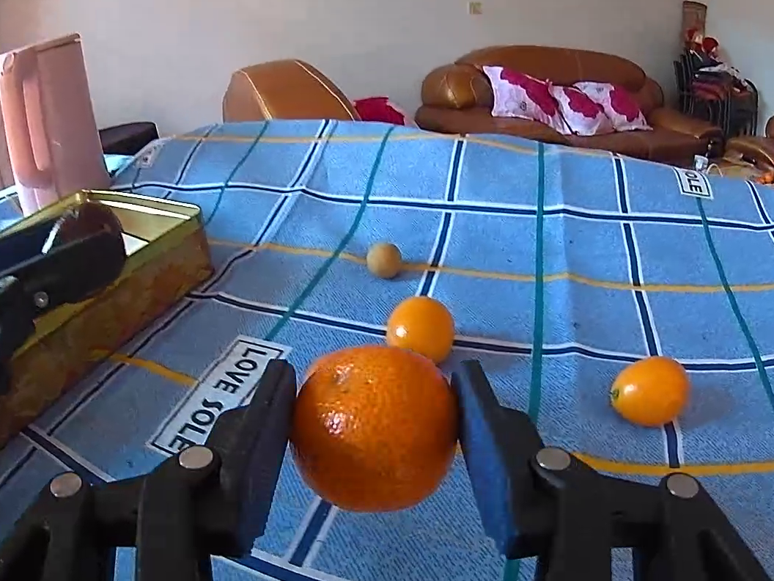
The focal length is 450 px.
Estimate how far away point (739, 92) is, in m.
2.545
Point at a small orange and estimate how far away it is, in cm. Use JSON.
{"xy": [420, 324], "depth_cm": 22.9}
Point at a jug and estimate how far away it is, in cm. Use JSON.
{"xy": [53, 141], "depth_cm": 43.5}
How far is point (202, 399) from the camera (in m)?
0.218
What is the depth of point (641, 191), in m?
0.345
